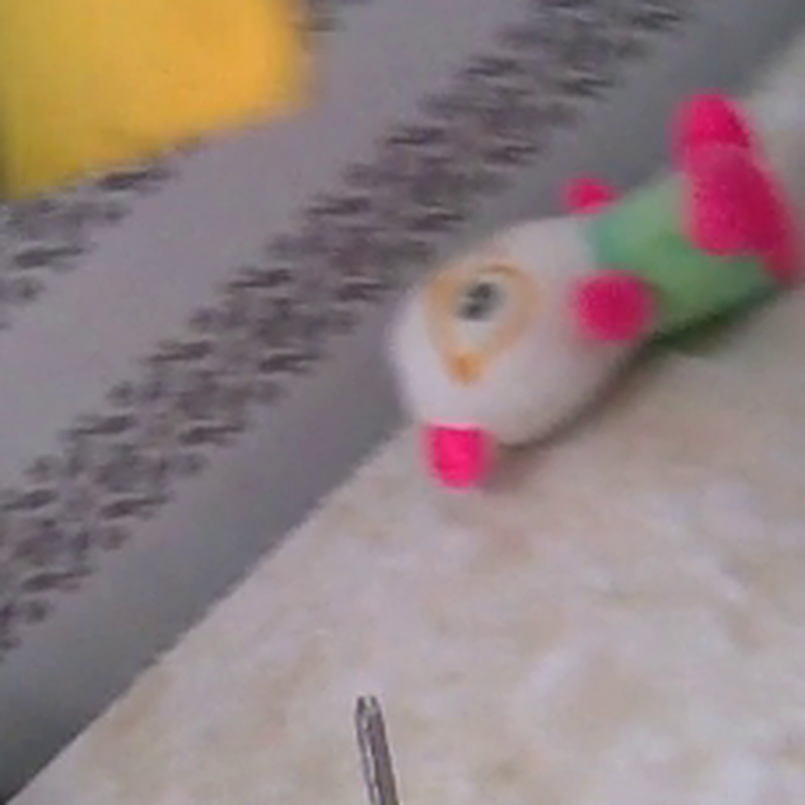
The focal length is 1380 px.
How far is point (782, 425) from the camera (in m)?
0.546
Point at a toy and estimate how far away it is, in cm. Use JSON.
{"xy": [526, 327], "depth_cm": 59.9}
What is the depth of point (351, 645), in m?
0.628
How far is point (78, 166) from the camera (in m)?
0.202
